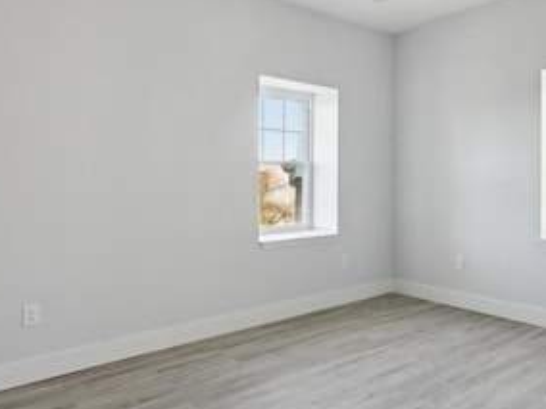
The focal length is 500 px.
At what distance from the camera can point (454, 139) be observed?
4.50m

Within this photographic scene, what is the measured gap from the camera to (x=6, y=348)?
3.32 meters

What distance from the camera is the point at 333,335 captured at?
3.90 m

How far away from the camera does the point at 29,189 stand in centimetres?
336

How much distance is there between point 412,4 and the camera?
166 inches

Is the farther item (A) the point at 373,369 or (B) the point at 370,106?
(B) the point at 370,106

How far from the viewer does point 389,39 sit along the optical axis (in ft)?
16.7

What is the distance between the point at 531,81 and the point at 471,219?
1.34 meters

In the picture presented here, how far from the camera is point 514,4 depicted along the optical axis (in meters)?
3.88

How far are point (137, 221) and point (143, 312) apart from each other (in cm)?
63

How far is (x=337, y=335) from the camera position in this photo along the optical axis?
3.89 metres

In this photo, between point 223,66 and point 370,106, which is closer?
point 223,66

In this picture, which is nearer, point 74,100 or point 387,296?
point 74,100

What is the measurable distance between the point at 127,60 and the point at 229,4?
3.17ft

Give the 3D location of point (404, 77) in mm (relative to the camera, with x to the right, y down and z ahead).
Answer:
(1408, -1331, 4999)

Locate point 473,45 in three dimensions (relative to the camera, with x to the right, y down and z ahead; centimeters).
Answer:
(187, -147, 426)

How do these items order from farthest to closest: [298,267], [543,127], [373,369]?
[298,267]
[543,127]
[373,369]

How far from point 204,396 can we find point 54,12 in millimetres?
2501

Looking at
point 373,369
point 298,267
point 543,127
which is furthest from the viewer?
point 298,267

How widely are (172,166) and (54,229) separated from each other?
855 mm

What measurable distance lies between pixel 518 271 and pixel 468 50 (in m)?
2.07

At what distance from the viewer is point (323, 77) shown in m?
4.61

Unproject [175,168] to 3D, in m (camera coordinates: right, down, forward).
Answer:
(-0.66, -0.28, 3.88)
